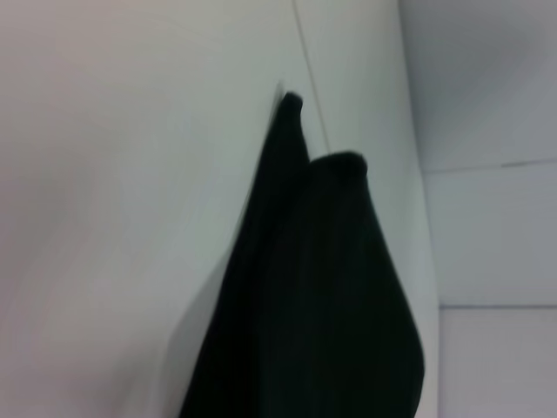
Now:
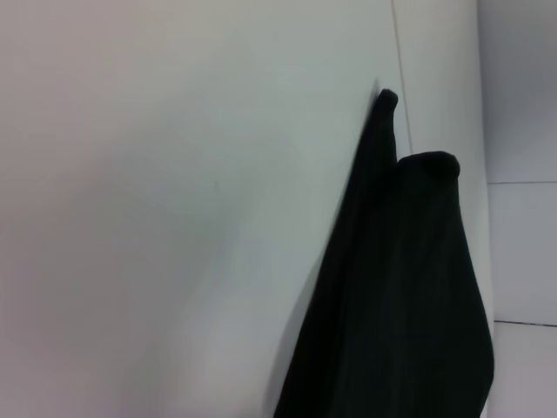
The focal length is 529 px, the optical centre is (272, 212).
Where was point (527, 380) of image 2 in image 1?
[476, 361]
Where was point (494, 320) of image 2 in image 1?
[439, 307]
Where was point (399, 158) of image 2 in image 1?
[311, 159]
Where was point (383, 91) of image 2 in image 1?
[287, 94]
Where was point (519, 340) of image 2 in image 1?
[465, 322]
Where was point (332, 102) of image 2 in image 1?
[226, 105]
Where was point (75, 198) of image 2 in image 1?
out of view
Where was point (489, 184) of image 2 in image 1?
[424, 173]
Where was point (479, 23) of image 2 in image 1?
[400, 18]
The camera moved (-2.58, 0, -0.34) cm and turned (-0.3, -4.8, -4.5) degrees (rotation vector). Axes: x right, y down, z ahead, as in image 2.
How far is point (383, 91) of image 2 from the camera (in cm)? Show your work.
Same point in image 1: (287, 94)
Lens distortion: small
Without the rotation = (287, 94) rotated by (0.3, 4.8, 4.5) degrees = (341, 94)
Shift in x = 341 - 383 = -42 px
Pixels from centre = 341 - 272 = 69 px
Depth = (focal length * move right - pixels from centre * move ahead) / shift = (529 * (-2.58) - 69 * (-0.34)) / (-42) = (-1364.82 - (-23.46)) / (-42) = -1341.36 / (-42) = 31.9 cm
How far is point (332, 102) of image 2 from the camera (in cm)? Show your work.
Same point in image 1: (226, 105)
Lens distortion: small
Without the rotation = (226, 105) rotated by (0.3, 4.8, 4.5) degrees = (279, 101)
Shift in x = 279 - 332 = -53 px
Pixels from centre = 279 - 272 = 7 px
Depth = (focal length * move right - pixels from centre * move ahead) / shift = (529 * (-2.58) - 7 * (-0.34)) / (-53) = (-1364.82 - (-2.38)) / (-53) = -1362.44 / (-53) = 25.7 cm
